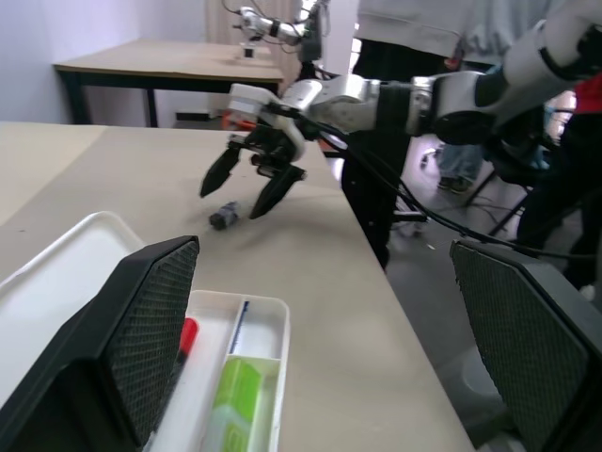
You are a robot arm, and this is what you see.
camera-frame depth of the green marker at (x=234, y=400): 9.0 inches.
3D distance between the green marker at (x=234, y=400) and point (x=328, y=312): 4.5 inches.
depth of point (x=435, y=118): 15.7 inches.
